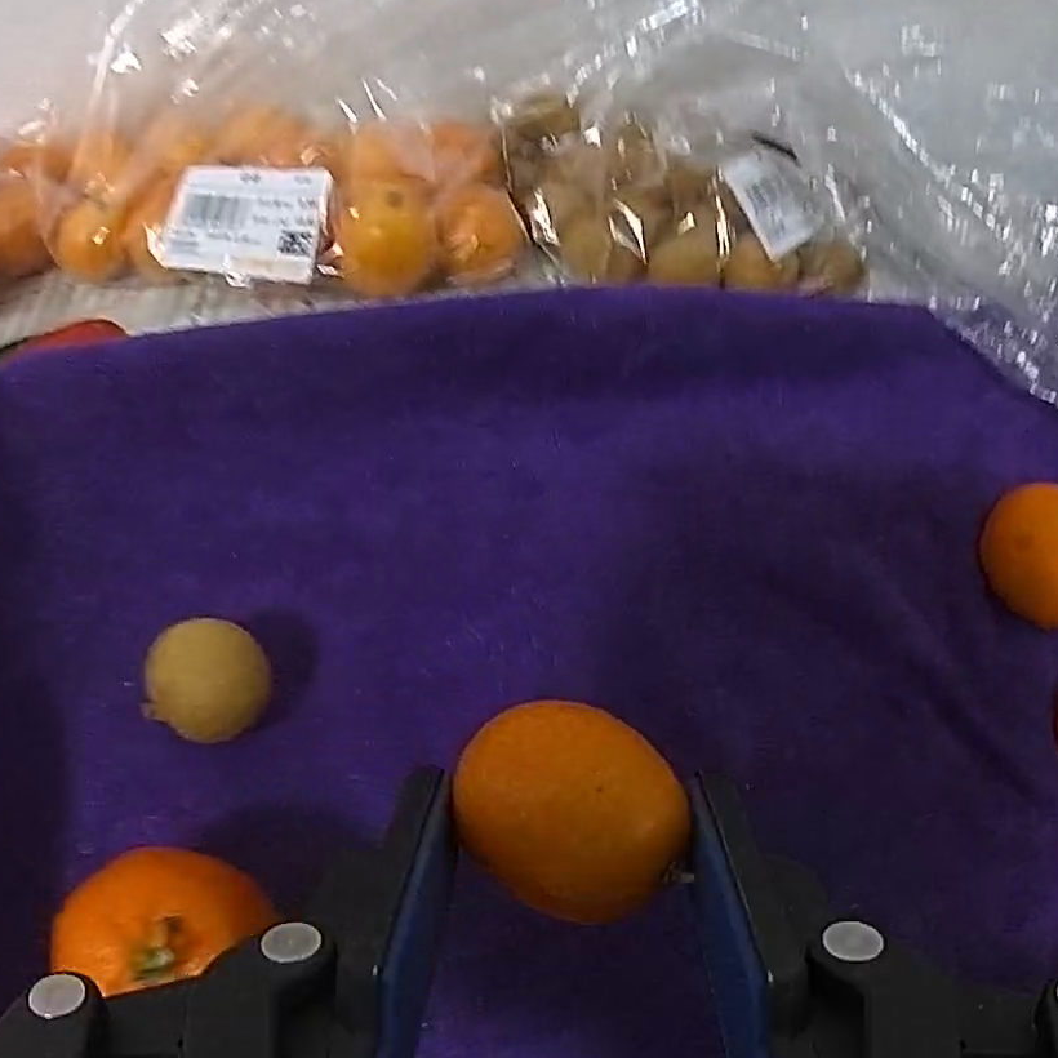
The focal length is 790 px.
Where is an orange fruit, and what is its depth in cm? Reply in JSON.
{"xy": [563, 799], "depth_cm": 10.3}
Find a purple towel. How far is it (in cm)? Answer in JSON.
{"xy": [706, 519], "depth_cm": 19.9}
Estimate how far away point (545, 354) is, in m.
0.196
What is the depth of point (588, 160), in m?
0.238
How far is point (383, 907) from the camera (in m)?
0.083
